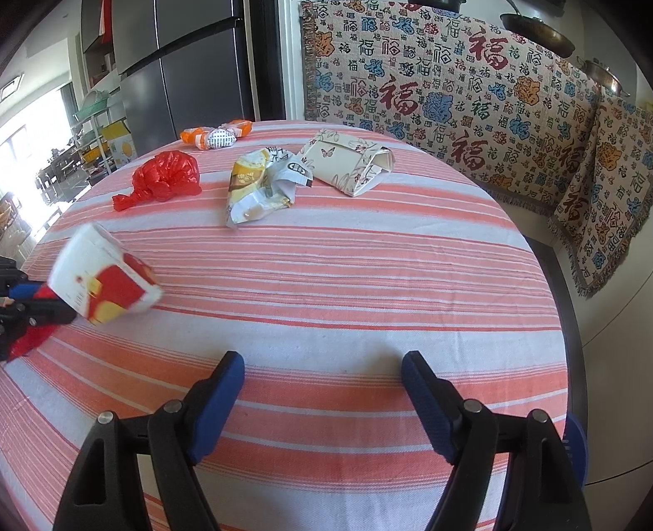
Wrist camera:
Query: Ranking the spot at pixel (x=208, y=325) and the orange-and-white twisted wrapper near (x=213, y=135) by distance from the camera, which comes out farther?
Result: the orange-and-white twisted wrapper near (x=213, y=135)
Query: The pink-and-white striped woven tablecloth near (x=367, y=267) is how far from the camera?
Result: about 15.1 cm
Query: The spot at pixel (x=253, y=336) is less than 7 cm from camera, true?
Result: nope
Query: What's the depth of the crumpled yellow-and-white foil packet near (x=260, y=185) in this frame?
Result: about 17.0 cm
